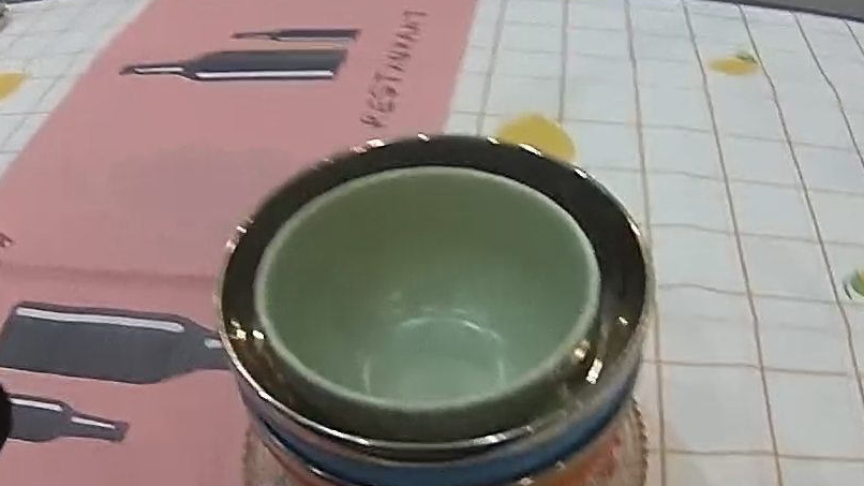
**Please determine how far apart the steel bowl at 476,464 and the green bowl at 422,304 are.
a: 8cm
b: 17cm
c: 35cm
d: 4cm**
a: 8cm

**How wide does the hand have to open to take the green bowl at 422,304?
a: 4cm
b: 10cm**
b: 10cm

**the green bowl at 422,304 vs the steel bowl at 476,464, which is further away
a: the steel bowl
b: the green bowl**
b: the green bowl

